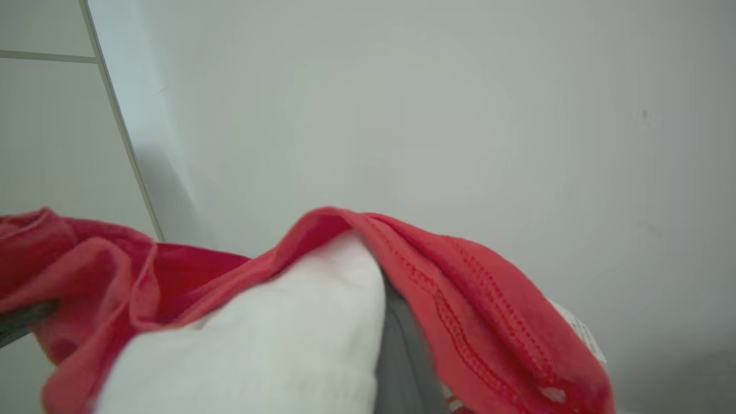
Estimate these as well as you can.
1. Please determine how far apart the surface at (615, 375) and the surface at (576, 134) are.
43.8 centimeters
2. Who's closer to the camera, the surface at (298, 68) or the surface at (576, 134)?
the surface at (576, 134)
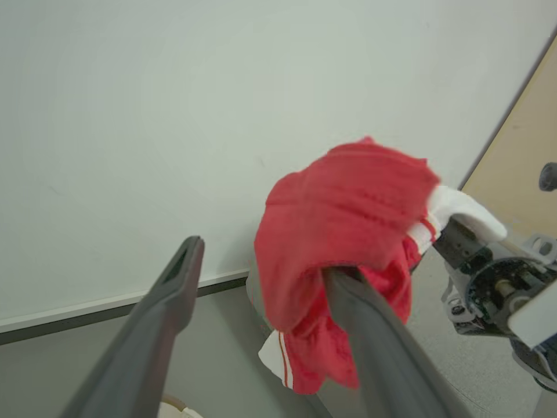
3. Please determine how far apart the surface at (212, 61) and the surface at (26, 101) are.
30.3 centimeters
4. Who's closer to the camera, the surface at (139, 193) or the surface at (26, 101)?
the surface at (26, 101)
